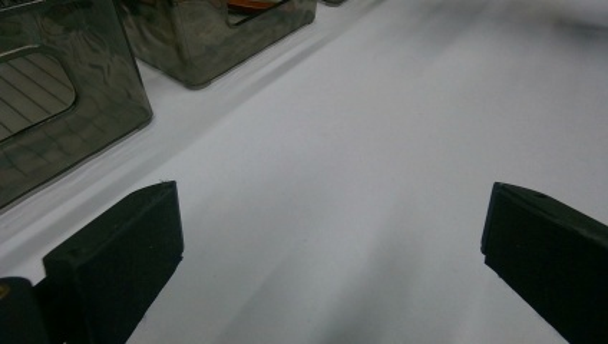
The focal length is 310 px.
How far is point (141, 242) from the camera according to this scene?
0.07m

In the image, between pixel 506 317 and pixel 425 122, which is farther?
pixel 425 122

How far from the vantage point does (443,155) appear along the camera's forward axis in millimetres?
191

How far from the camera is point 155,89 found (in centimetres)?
21.0

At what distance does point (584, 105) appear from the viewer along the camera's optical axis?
0.778 ft

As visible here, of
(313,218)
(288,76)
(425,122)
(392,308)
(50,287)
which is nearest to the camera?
(50,287)

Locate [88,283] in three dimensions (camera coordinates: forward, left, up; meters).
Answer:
(0.053, 0.037, -0.019)

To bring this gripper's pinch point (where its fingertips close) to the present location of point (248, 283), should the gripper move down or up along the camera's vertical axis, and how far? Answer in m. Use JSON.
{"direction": "down", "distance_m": 0.040}

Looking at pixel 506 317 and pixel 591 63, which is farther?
pixel 591 63

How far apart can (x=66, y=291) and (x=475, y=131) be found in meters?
0.23

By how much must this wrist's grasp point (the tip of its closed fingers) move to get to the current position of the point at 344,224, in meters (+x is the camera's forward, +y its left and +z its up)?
(0.041, -0.011, -0.018)

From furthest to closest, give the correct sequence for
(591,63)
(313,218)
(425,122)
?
(591,63)
(425,122)
(313,218)

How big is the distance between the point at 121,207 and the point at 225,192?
0.09m

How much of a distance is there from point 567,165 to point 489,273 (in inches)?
4.22

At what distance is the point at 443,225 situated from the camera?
6.24 inches

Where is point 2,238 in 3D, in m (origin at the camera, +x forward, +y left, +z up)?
(0.136, 0.133, -0.029)

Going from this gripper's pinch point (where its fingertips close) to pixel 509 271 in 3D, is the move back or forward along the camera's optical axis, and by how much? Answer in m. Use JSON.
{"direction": "back", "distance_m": 0.035}

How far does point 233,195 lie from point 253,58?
13.0cm

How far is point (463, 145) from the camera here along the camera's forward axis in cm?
19.8

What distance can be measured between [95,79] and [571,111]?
31.2cm

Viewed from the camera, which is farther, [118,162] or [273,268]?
[118,162]

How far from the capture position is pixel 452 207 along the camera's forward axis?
0.546 feet

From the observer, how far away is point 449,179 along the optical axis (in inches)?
7.03

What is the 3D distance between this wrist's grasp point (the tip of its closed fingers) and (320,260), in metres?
0.04

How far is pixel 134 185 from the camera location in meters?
0.16

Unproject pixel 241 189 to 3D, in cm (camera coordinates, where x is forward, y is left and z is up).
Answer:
(16.2, 3.3, -0.9)

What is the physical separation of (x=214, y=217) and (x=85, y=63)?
0.09 m
